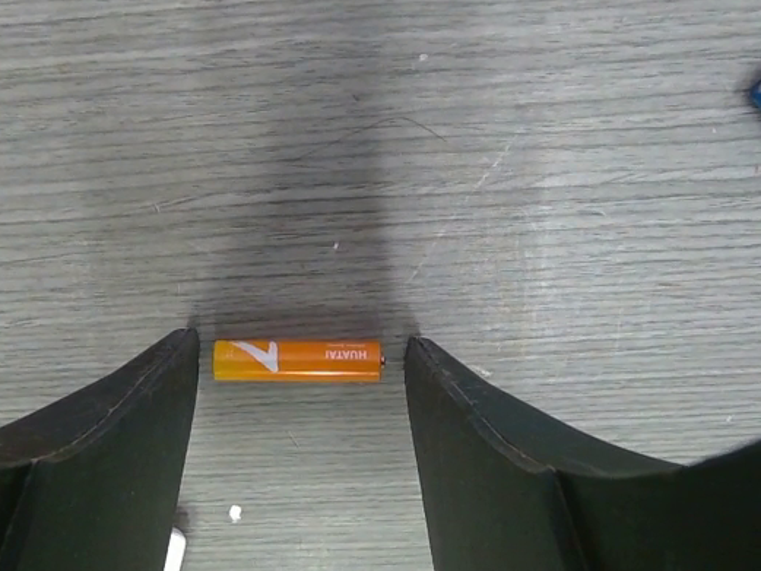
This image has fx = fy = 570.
the orange cylinder battery depth value ... 5.7 inches
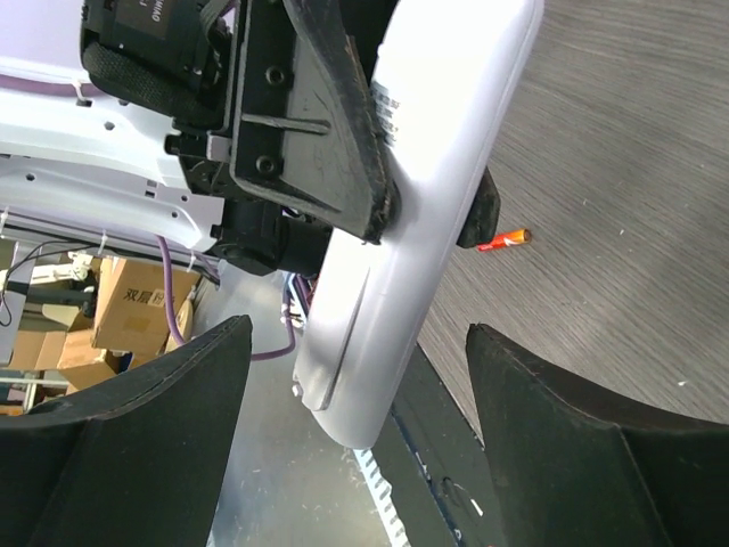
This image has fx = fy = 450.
the red-orange battery depth value ... 12.9 inches
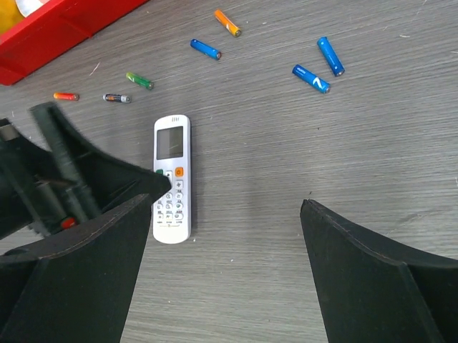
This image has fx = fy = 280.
the green battery @ (134, 78) depth value ... 14.4 inches
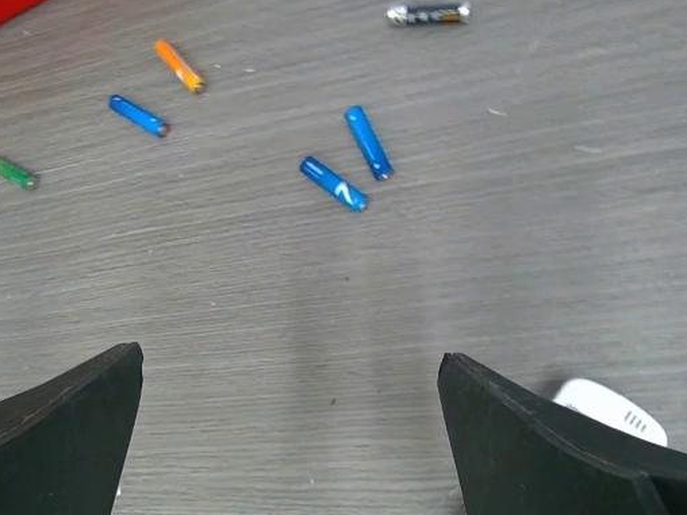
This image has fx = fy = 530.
the blue battery @ (357, 122) depth value ... 11.1 inches
